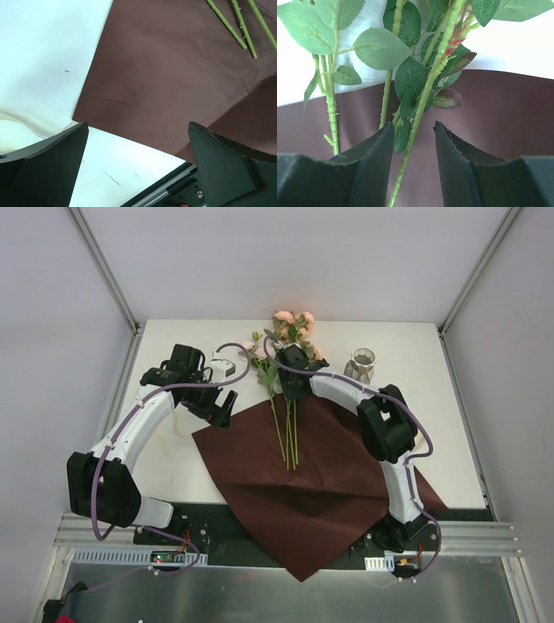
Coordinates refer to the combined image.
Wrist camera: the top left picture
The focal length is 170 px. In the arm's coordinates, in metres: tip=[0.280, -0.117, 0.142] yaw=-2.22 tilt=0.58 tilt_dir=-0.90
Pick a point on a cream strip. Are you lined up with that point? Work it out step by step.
Cream strip: pixel (12, 117)
Where the gripper would land: (125, 91)
Gap right in the picture: about -0.172 m
Gap up in the picture: about -0.034 m
Picture right, in the arm's axes = (cos(yaw), sin(yaw)) = (cos(-2.22), sin(-2.22)) = (-0.605, -0.797)
Picture up, in the arm's axes = (-sin(yaw), cos(yaw)) = (0.797, -0.605)
Move = gap right * picture right + gap up * picture up = -0.172 * (-0.605, -0.797) + (-0.034) * (0.797, -0.605) = (0.077, 0.158) m
New position = tip + move = (0.280, -0.117) + (0.077, 0.158) = (0.357, 0.041) m
Length of the move = sqrt(0.077^2 + 0.158^2) = 0.176 m
Lined up (within 0.02 m)? 0.176 >= 0.02, so no
